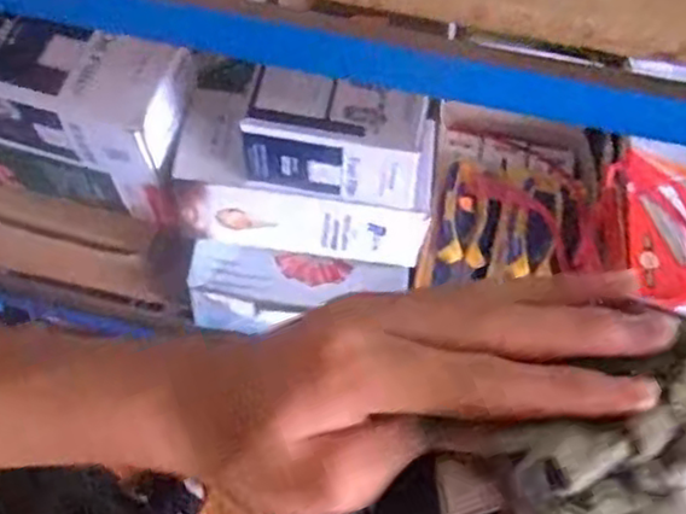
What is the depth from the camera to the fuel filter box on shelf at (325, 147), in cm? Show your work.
Opposite edges: (239, 123), (429, 159)
Physical size parallel to the image plane ≈ 14.9 cm
Apparent size = √((429 - 239)² + (159 - 123)²) = 193 px
Focal length ≈ 810 px
Depth = focal length · physical size / apparent size = 810 · 14.9 / 193 = 62.5 cm
